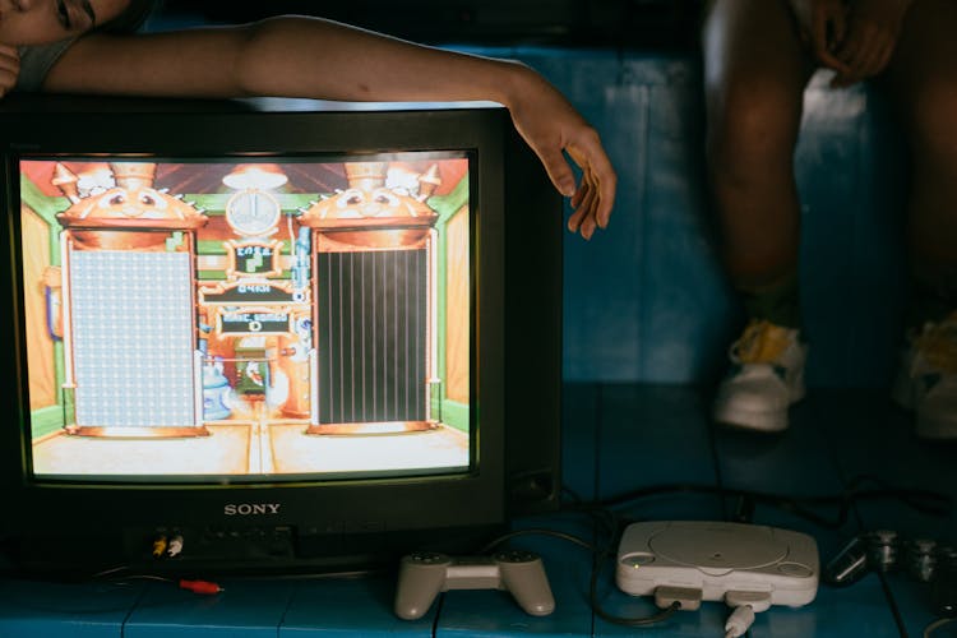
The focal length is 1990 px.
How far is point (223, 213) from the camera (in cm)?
189.1
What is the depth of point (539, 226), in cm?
198.3
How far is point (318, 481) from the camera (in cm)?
196.0
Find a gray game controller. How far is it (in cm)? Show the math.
Pixel: (472, 577)
Opposite edges: (398, 581), (548, 579)
Span in pixels = sqrt((548 - 398)**2 + (581 - 579)**2) = 150 px
Real span ~ 14.8 cm
Depth = focal length * real span / span in pixels = 1990 * 14.8 / 150 = 196.3 cm
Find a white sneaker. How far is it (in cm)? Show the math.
Pixel: (762, 378)
Opposite edges: (743, 428), (782, 327)
Span in pixels = sqrt((782 - 743)**2 + (428 - 327)**2) = 108 px
Real span ~ 14.0 cm
Depth = focal length * real span / span in pixels = 1990 * 14.0 / 108 = 258.0 cm
